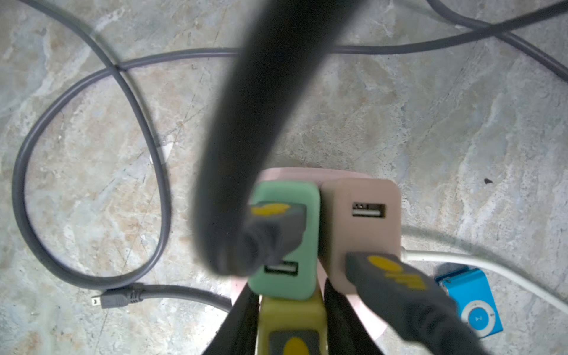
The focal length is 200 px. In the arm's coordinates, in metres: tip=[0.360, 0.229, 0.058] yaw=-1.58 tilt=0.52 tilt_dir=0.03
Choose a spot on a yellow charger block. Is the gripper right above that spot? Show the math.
Yellow charger block: at (292, 318)
Where the gripper would land: (290, 289)
Gap right in the picture ≈ 0.001 m
Gap up in the picture ≈ 0.002 m
Picture right, in the arm's axes = (cos(yaw), sin(yaw)) = (cos(-1.58), sin(-1.58)) = (-0.009, -1.000)
Picture up, in the arm's axes = (-sin(yaw), cos(yaw)) = (1.000, -0.009)
Move = gap right * picture right + gap up * picture up = 0.001 * (-0.009, -1.000) + 0.002 * (1.000, -0.009) = (0.002, -0.001) m
New position = tip + move = (0.360, 0.229) + (0.002, -0.001) = (0.362, 0.228) m
Length of the move = sqrt(0.002^2 + (-0.001)^2) = 0.002 m
Lined up (within 0.02 m)? 0.002 < 0.02, so yes
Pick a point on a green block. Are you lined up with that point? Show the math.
Green block: at (286, 286)
Where the gripper would land: (290, 289)
Gap right in the picture ≈ -0.001 m
Gap up in the picture ≈ 0.012 m
Picture right, in the arm's axes = (cos(yaw), sin(yaw)) = (cos(-1.58), sin(-1.58)) = (-0.009, -1.000)
Picture up, in the arm's axes = (-sin(yaw), cos(yaw)) = (1.000, -0.009)
Move = gap right * picture right + gap up * picture up = -0.001 * (-0.009, -1.000) + 0.012 * (1.000, -0.009) = (0.012, 0.001) m
New position = tip + move = (0.360, 0.229) + (0.012, 0.001) = (0.372, 0.230) m
Length of the move = sqrt(0.012^2 + 0.001^2) = 0.012 m
Lined up (within 0.02 m)? 0.012 < 0.02, so yes
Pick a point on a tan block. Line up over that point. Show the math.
Tan block: at (361, 234)
Where the gripper would land: (290, 289)
Gap right in the picture ≈ 0.027 m
Gap up in the picture ≈ 0.029 m
Picture right, in the arm's axes = (cos(yaw), sin(yaw)) = (cos(-1.58), sin(-1.58)) = (-0.009, -1.000)
Picture up, in the arm's axes = (-sin(yaw), cos(yaw)) = (1.000, -0.009)
Move = gap right * picture right + gap up * picture up = 0.027 * (-0.009, -1.000) + 0.029 * (1.000, -0.009) = (0.029, -0.027) m
New position = tip + move = (0.360, 0.229) + (0.029, -0.027) = (0.389, 0.202) m
Length of the move = sqrt(0.029^2 + (-0.027)^2) = 0.040 m
Already lined up (within 0.02 m)? 0.040 >= 0.02, so no
